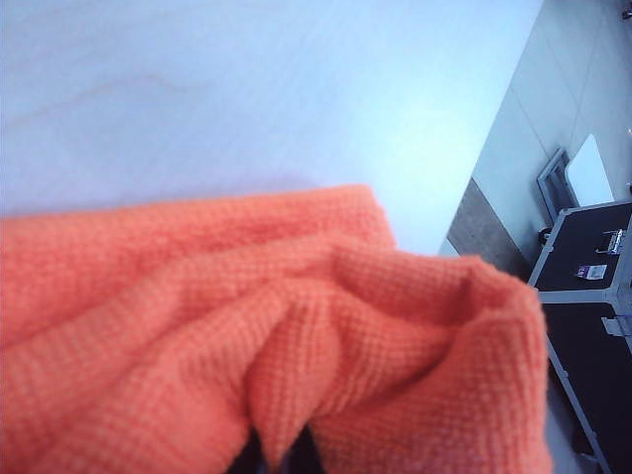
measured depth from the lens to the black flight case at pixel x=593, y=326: 154.3 cm
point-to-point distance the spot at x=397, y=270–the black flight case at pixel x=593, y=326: 175.6 cm
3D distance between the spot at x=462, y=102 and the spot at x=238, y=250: 13.8 cm
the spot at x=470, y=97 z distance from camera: 19.4 cm
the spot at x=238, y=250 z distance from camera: 9.2 cm
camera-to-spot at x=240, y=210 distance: 9.6 cm
